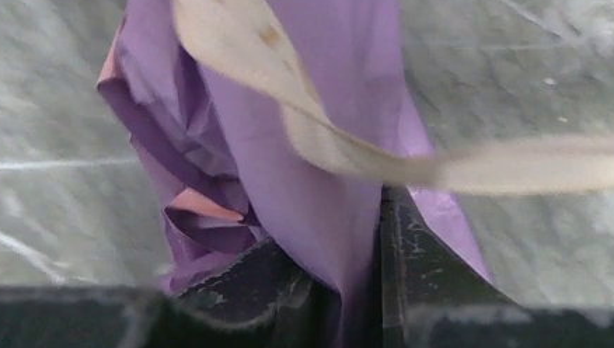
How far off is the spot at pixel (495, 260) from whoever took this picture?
About 16.1 centimeters.
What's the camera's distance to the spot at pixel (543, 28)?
About 14.5 centimeters.
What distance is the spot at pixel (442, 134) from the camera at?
About 15.8 centimeters.
